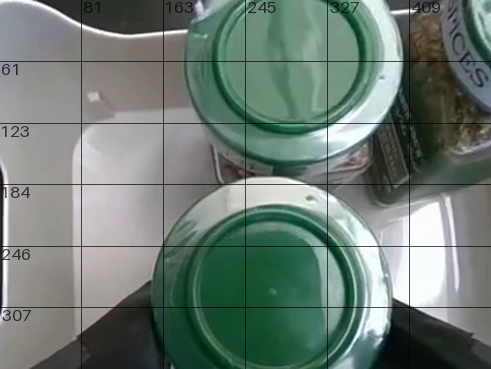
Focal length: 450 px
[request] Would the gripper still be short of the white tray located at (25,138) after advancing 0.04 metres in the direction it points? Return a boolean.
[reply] true
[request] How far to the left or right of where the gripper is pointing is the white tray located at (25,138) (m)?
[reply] left 0.082 metres
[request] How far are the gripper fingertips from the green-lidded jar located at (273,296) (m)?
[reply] 0.028 metres
